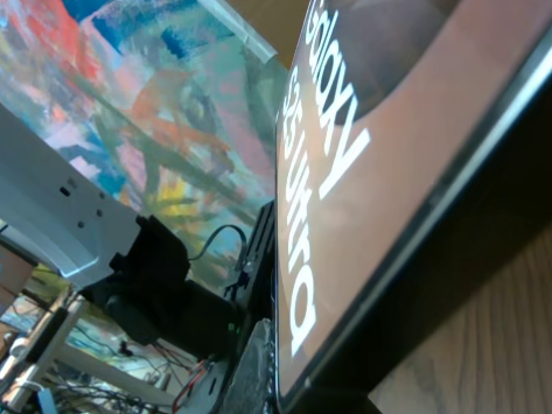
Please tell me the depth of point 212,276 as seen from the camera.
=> 153.7 cm
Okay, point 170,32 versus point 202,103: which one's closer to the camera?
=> Point 170,32
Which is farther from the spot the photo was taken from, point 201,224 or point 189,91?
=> Point 201,224
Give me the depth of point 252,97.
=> 86.4 cm
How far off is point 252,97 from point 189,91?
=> 15.8 cm
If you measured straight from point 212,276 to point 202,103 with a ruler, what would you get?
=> 82.2 cm
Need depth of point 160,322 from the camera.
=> 33.9 cm
